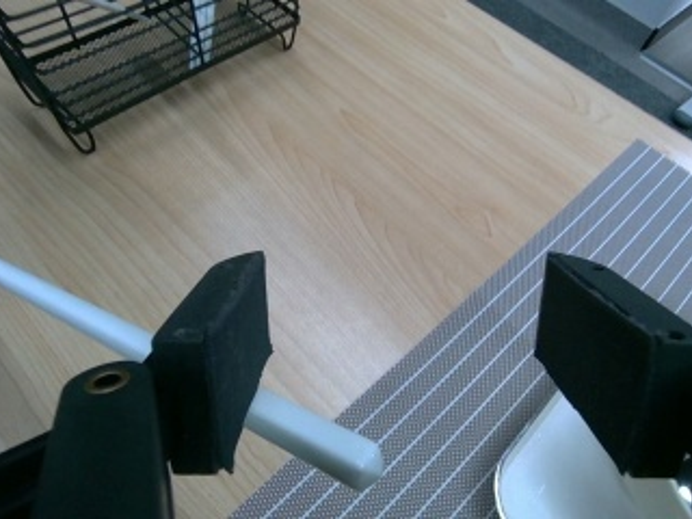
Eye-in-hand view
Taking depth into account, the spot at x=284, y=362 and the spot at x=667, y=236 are 290 millimeters apart.
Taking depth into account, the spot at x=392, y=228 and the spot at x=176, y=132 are 177 millimeters apart.
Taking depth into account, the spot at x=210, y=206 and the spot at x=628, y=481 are 293 millimeters apart.
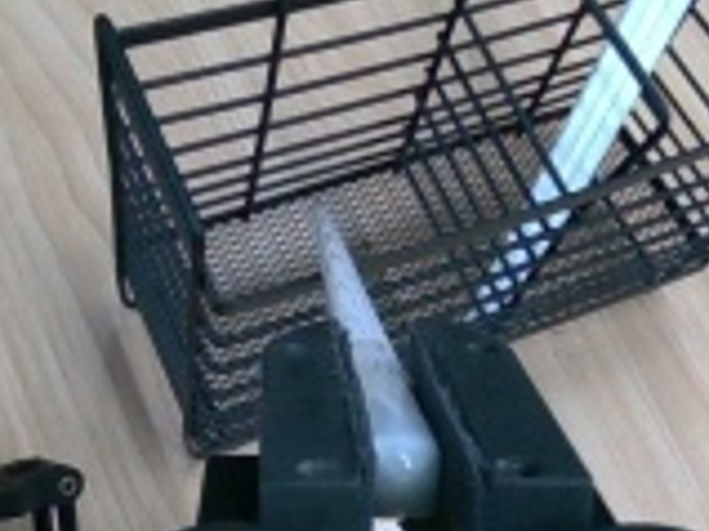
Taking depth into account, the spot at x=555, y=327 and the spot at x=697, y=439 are 65 millimeters apart.
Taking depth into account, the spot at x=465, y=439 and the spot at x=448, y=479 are 6 millimeters apart.
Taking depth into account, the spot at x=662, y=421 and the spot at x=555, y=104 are 142 millimeters apart.
